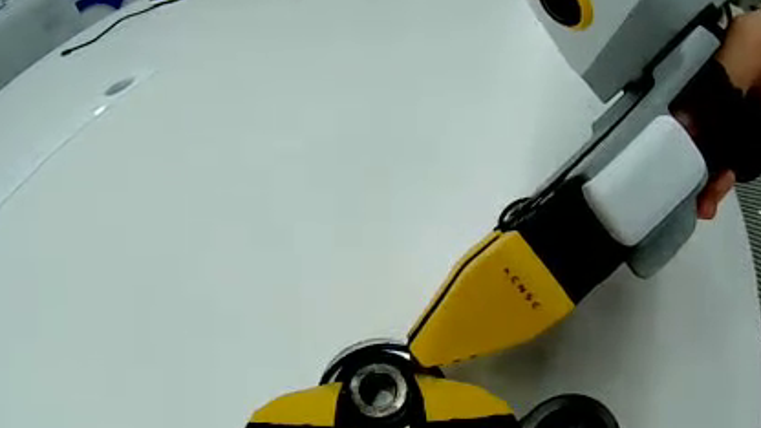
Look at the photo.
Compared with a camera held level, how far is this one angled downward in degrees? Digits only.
48
